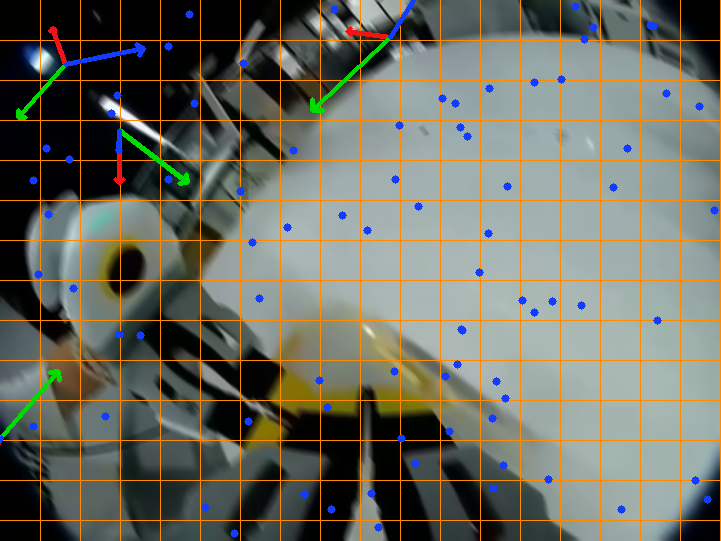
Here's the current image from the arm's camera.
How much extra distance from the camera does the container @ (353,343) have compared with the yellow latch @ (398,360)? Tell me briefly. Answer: 1.4 inches more distance.
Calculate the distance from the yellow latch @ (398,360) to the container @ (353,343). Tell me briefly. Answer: Straight line: 2.1 inches.
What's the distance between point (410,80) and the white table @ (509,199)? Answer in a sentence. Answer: My estimate is 20.1 inches.
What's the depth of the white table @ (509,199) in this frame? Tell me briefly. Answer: 8.4 inches, roughly.
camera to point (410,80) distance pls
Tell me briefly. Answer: Looks like 20.0 inches.
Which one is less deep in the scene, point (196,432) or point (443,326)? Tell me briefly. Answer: point (196,432)
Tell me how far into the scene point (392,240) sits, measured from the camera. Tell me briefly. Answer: Approximately 10.9 inches.
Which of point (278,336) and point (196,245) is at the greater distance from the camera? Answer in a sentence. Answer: My answer is point (196,245).
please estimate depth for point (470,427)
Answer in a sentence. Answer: That's 5.7 inches.
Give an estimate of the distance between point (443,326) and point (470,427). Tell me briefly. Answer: Close to 3.4 inches.
